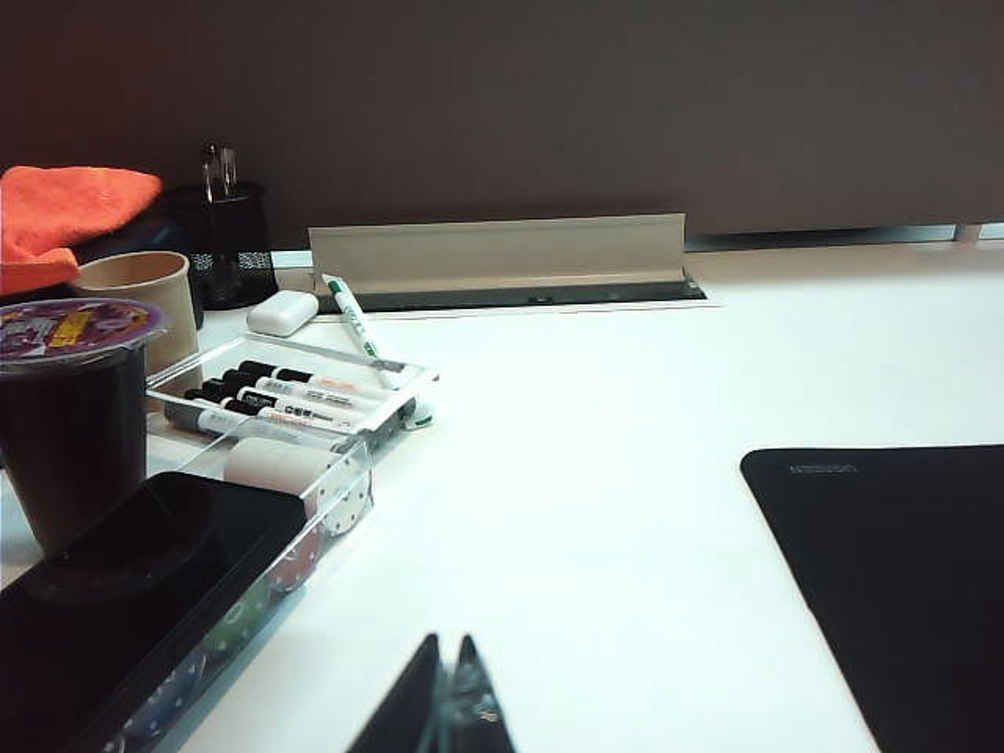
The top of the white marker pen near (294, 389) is 2.9 cm above the tabletop.
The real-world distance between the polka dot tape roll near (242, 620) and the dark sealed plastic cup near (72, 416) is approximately 11.8 cm.
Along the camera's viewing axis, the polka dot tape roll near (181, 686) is 25.6 cm out.
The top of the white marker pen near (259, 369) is 2.8 cm above the tabletop.
